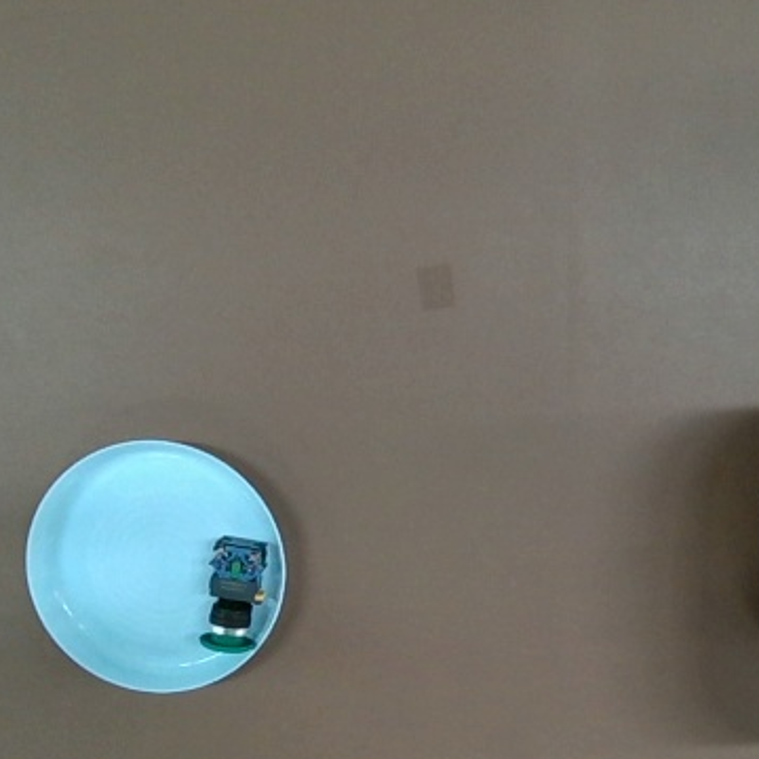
Prompt: Do you know how wide the light blue plate is, in m? Roughly is fine.
Response: The real width of the light blue plate is roughly 0.19m.

Prompt: Estimate, in the real 3D scene, the distance from the light blue plate located at [110, 572] to the blue-green switch located at [237, 593]. (in m) Roughly is fine.
Response: A straight line from the light blue plate to the blue-green switch would be 0.10m long.

